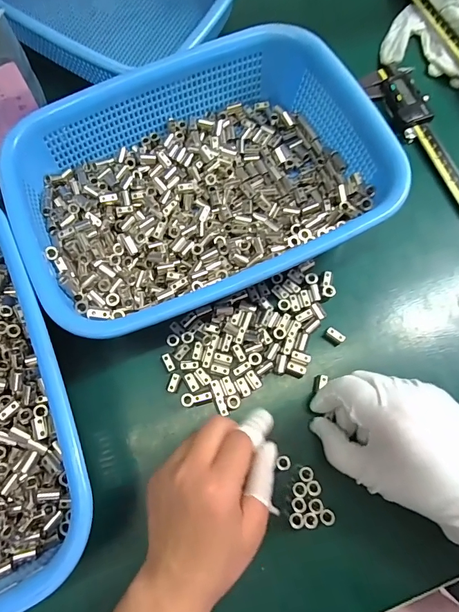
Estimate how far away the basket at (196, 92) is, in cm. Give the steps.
Endpoints: (18, 245), (377, 109)
Real span ≈ 32.1 cm
Span in pixels = √((377 − 18)² + (245 − 109)²) = 384 px
Focal length ≈ 390 px
Distance from the camera = focal length × real span ÷ span in pixels = 390 × 32.1 ÷ 384 = 32.6 cm
